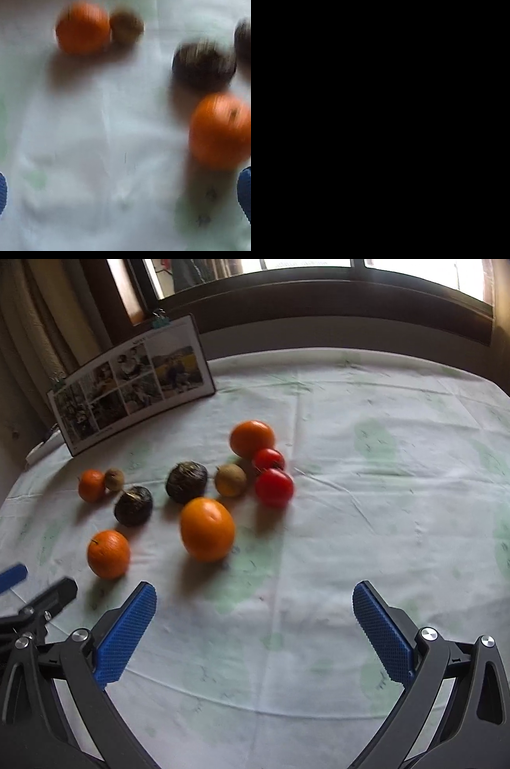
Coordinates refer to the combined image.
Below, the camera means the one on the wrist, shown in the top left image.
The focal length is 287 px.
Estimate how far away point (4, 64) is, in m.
0.20
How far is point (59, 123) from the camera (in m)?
0.17
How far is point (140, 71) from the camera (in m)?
0.20
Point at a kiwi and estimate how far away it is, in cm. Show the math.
Position in the image: (126, 25)
Edge pixels: (124, 8), (130, 45)
Size in pixels = √((130 − 124)² + (45 − 8)²) = 37 px
True size ≈ 2.8 cm
Depth = focal length × true size / size in pixels = 287 × 2.8 / 37 = 21.7 cm
